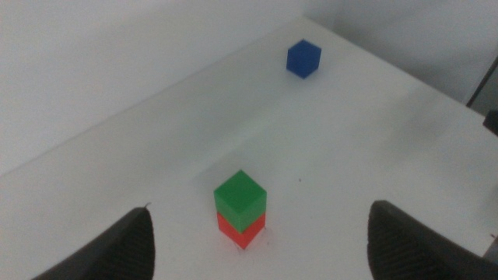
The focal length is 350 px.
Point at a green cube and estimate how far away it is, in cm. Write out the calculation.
Pixel: (239, 194)
Edges: (224, 216), (257, 183)
Span in the image = sqrt((257 - 224)**2 + (216 - 183)**2) = 47 px
Real span ~ 6.5 cm
Distance = focal length * real span / span in the image = 350 * 6.5 / 47 = 48.4 cm
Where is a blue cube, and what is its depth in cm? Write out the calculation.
Pixel: (303, 54)
Edges: (287, 50), (318, 66)
Span in the image = sqrt((318 - 287)**2 + (66 - 50)**2) = 35 px
Real span ~ 7.6 cm
Distance = focal length * real span / span in the image = 350 * 7.6 / 35 = 76.0 cm
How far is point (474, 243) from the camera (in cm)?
52.1
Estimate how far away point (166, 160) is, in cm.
63.7
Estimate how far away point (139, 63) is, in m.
0.677
